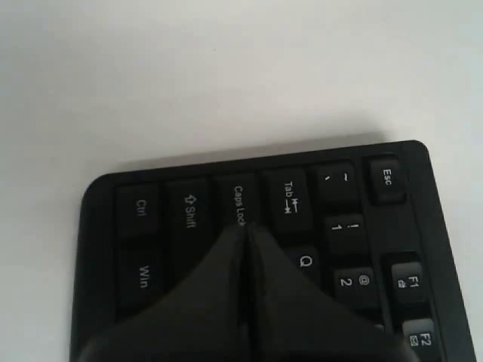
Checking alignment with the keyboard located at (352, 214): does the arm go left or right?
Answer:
It's right for the keyboard located at (352, 214).
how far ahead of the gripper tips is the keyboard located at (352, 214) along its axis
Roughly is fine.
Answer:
The keyboard located at (352, 214) is 2 centimetres ahead.
